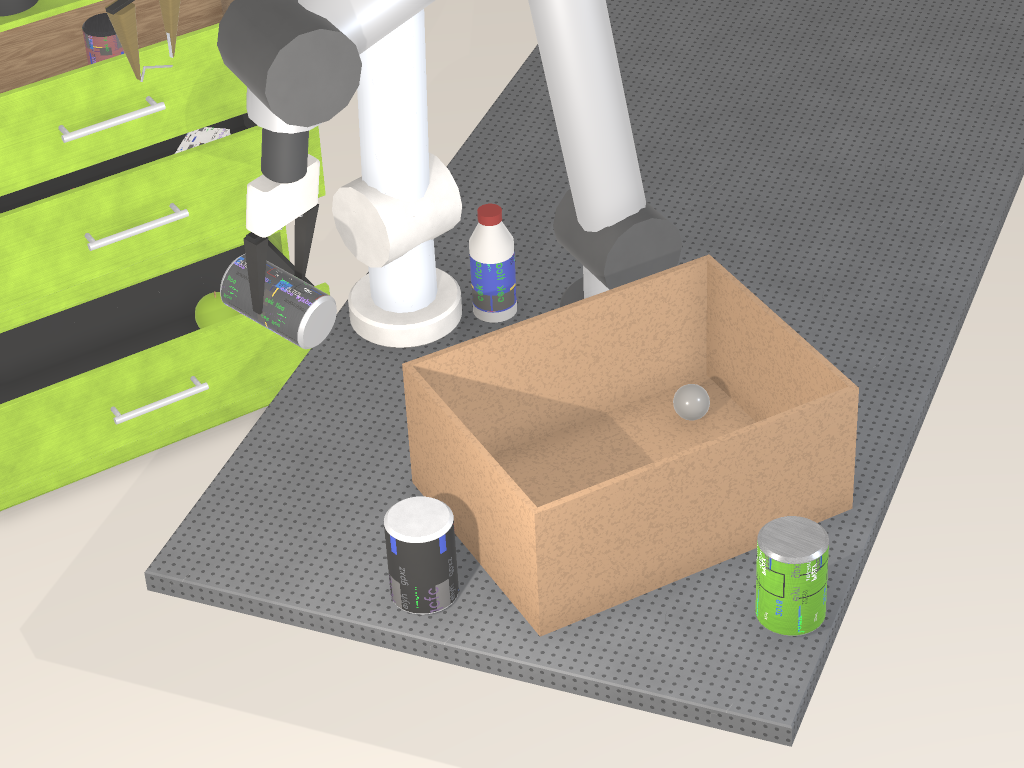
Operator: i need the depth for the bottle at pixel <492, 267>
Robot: 3.00 m.
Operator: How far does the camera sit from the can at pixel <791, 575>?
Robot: 2.52 m.
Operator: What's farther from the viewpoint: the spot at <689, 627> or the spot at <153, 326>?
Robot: The spot at <153, 326>.
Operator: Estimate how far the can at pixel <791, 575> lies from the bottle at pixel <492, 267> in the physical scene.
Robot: 0.66 m.
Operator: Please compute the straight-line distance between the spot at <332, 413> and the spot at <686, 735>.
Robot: 0.83 m.
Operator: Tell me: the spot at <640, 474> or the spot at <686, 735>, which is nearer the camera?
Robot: The spot at <640, 474>.
